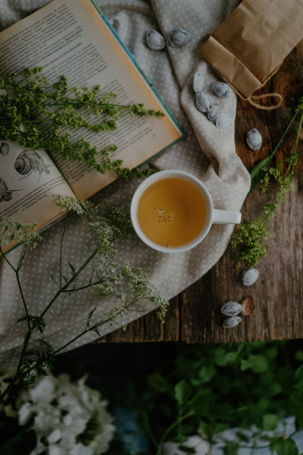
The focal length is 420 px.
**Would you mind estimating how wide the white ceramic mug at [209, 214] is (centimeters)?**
8.6 centimeters

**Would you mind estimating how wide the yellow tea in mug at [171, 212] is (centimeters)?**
7.6 centimeters

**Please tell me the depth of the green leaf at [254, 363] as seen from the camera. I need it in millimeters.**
542 millimeters

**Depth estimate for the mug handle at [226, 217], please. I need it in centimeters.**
44.1 centimeters

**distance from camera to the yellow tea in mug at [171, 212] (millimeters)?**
470 millimeters

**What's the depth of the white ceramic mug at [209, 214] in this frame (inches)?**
17.5 inches

